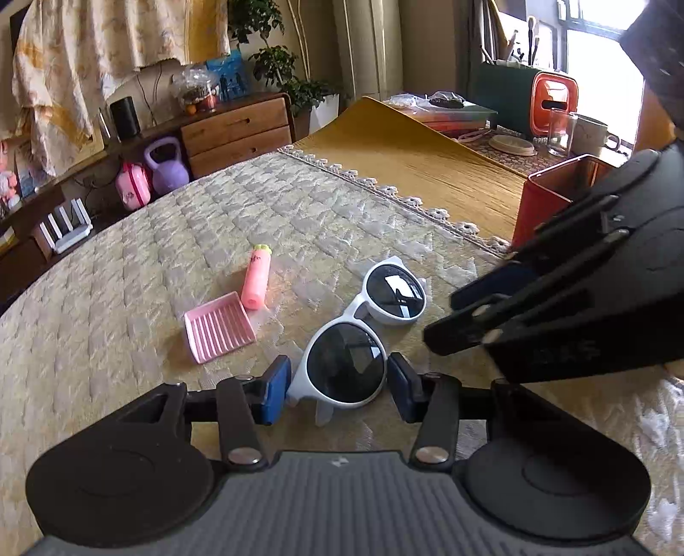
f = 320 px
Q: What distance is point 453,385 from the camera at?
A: Roughly 9.3 cm.
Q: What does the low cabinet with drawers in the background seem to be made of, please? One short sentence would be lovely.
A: The cabinet seems to be made of wood.
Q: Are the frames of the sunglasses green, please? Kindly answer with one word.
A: White.
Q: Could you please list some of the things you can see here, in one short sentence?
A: I can see sunglasses, a small tube, a ridged tray-like item, a kettlebell, a mug, a plant, curtains and black gripper parts.
